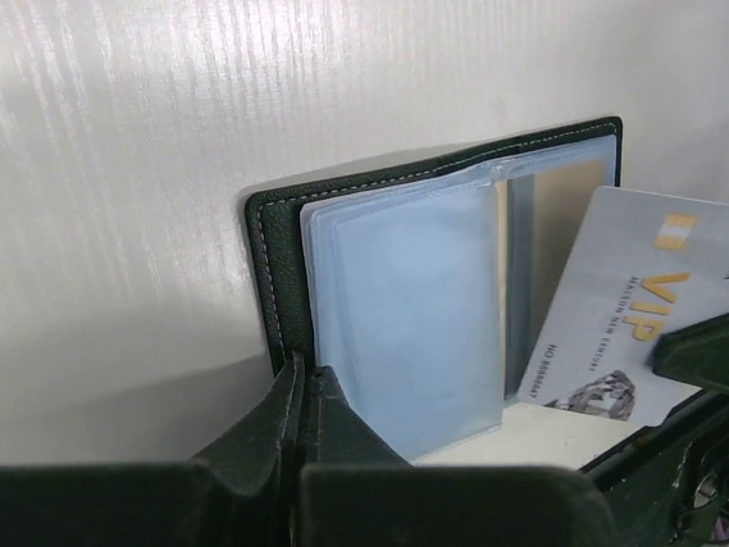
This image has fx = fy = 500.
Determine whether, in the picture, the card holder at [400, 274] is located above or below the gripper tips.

above

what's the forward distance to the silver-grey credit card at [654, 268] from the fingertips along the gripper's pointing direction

3 centimetres

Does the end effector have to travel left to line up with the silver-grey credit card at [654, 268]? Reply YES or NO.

NO

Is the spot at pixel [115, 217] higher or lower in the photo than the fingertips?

higher

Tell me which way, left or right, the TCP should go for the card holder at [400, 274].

right

